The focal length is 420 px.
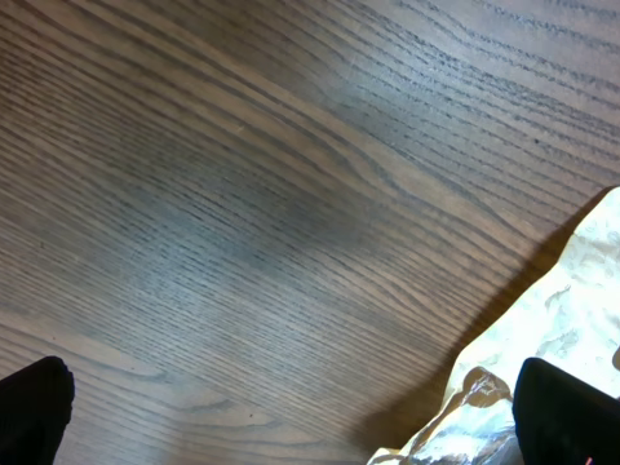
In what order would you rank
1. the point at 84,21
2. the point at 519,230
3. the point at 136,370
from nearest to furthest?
1. the point at 84,21
2. the point at 519,230
3. the point at 136,370

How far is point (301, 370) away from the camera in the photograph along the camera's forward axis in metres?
0.228

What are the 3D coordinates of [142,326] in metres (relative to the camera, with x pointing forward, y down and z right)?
(0.217, 0.050, -0.089)

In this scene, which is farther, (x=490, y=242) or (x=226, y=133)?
(x=490, y=242)

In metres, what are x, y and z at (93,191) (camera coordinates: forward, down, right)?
(0.187, -0.019, -0.099)

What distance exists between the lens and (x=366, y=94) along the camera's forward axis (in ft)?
0.563

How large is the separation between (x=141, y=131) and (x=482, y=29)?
0.143 meters

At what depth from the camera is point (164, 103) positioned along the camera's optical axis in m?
0.172

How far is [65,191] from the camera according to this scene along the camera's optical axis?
0.186 metres

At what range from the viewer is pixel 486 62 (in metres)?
0.167

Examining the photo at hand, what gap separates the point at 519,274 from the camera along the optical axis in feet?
0.672

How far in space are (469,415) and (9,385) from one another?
21.2cm

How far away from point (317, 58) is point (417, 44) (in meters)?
0.039

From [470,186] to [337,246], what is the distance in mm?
64

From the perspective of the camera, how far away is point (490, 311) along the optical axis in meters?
0.213

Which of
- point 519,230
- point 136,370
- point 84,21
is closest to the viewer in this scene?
point 84,21

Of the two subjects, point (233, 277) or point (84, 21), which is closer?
point (84, 21)

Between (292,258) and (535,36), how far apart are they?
13.4cm

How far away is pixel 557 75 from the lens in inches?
6.68

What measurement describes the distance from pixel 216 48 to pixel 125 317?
141 mm

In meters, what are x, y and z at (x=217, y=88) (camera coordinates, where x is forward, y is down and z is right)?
(0.169, -0.059, -0.038)

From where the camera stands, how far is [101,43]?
0.162 m

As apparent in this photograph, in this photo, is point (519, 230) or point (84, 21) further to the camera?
point (519, 230)
